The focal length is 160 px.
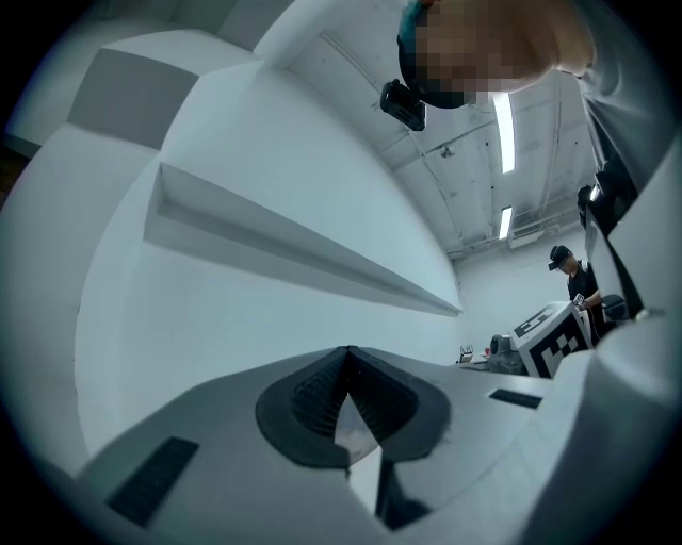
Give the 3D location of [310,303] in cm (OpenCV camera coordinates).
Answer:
(-13.0, 13.4, 62.8)

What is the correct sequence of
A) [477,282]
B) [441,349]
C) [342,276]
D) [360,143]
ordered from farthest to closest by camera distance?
1. [477,282]
2. [441,349]
3. [360,143]
4. [342,276]

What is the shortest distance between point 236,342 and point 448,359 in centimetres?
279.7

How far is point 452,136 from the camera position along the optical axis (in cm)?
136.4

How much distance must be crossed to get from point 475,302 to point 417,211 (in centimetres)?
349.1

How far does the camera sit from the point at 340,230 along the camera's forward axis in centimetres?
63.2

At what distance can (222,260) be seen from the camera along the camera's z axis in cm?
42.7

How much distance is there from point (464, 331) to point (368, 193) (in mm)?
4601

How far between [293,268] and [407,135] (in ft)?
6.420

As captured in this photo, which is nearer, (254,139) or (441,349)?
(254,139)

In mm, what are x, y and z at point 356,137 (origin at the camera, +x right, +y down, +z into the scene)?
(124, -1253, 1259)

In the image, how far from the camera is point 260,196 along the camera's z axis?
1.329ft

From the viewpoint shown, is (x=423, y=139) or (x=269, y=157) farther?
(x=423, y=139)

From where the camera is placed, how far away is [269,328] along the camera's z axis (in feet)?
1.570

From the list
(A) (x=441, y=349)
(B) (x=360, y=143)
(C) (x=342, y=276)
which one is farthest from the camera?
(A) (x=441, y=349)

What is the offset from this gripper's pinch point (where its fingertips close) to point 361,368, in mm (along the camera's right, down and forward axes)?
(3, 6, -22)

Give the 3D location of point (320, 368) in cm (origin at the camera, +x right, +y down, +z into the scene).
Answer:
(-1.2, 5.4, 7.9)

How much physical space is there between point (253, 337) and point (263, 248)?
1.005ft

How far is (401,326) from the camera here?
1.147 metres

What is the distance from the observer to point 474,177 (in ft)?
6.052

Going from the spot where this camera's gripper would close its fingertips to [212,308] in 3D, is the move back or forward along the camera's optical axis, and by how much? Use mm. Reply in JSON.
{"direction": "forward", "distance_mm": 264}

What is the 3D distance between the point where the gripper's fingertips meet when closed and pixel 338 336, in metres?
0.621

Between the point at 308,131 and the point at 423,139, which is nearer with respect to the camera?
the point at 308,131

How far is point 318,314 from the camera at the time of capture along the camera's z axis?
0.639 m

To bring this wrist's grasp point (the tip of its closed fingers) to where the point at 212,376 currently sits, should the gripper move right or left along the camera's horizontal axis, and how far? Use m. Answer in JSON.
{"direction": "left", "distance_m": 0.357}

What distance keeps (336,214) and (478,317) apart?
4896 millimetres

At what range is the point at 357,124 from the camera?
134.0 cm
